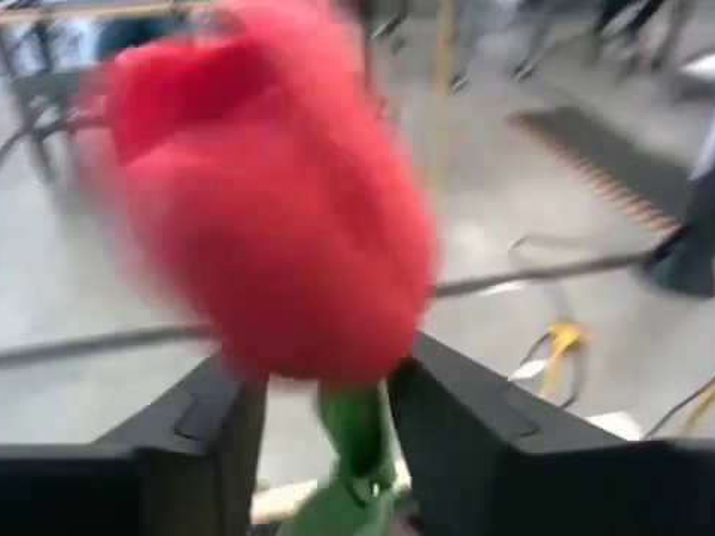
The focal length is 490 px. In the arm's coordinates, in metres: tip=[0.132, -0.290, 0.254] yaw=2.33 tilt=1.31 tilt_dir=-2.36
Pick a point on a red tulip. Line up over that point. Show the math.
Red tulip: pixel (265, 224)
Where the gripper would land: (337, 345)
Error right in the image: about -0.010 m
Error up in the image: about -0.024 m (measured parallel to the ground, though from here the point appears above the landing spot)
Image right, in the arm's axes = (cos(yaw), sin(yaw)) = (cos(2.33), sin(2.33)) = (-0.688, 0.725)
Image up, in the arm's axes = (-sin(yaw), cos(yaw)) = (-0.725, -0.688)
Move = error right * image right + error up * image up = -0.010 * (-0.688, 0.725) + (-0.024) * (-0.725, -0.688) = (0.024, 0.009) m
New position = tip + move = (0.132, -0.290) + (0.024, 0.009) = (0.156, -0.281) m
Length of the move = sqrt(0.024^2 + 0.009^2) = 0.026 m
Already lined up (within 0.02 m)? 0.026 >= 0.02, so no
